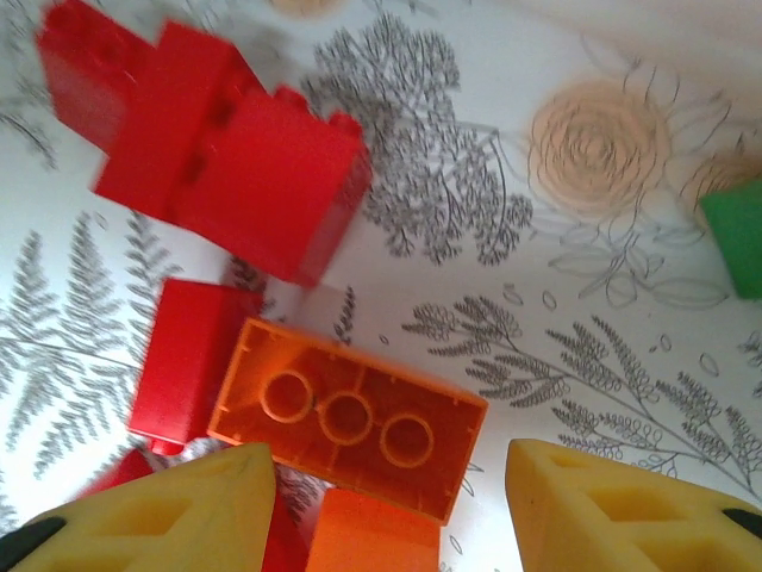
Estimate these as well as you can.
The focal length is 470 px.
Checking: how far is the orange brick @ (353, 416) from my camera right now?
[A] 40.2 cm [B] 21.8 cm [C] 74.0 cm [D] 11.8 cm
[D] 11.8 cm
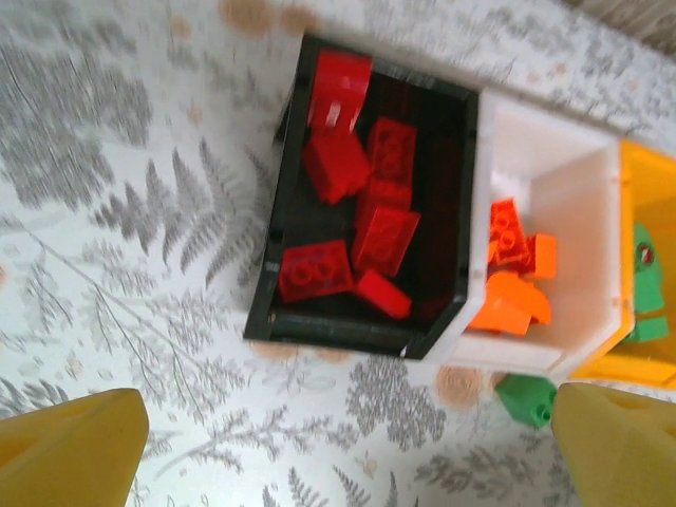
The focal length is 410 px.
Checking: how far is the black bin @ (327, 330) from my camera right now?
[A] 52.0 cm [B] 220.5 cm [C] 107.1 cm [D] 25.3 cm
[D] 25.3 cm
